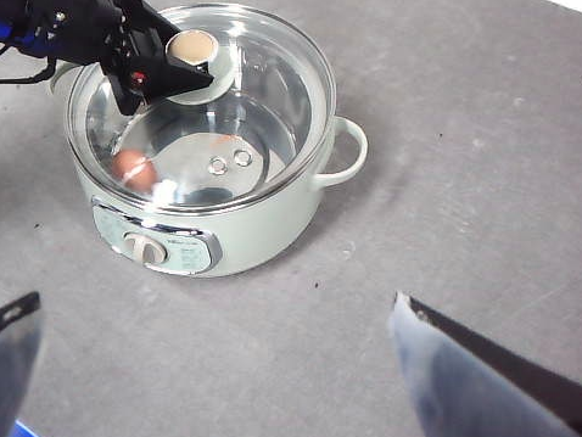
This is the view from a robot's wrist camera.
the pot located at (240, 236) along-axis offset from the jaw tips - 31 centimeters
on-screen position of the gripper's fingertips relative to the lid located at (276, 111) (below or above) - below
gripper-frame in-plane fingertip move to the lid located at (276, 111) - 6 centimeters to the right, 4 centimeters down
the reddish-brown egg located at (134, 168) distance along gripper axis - 41 centimeters
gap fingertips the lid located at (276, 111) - 44 centimeters
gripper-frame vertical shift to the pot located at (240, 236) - 12 centimeters down
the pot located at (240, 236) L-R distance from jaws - 2 centimeters to the right
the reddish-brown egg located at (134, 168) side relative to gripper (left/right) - left
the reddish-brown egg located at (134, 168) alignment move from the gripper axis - 8 centimeters to the left, 10 centimeters down
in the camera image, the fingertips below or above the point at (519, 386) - above
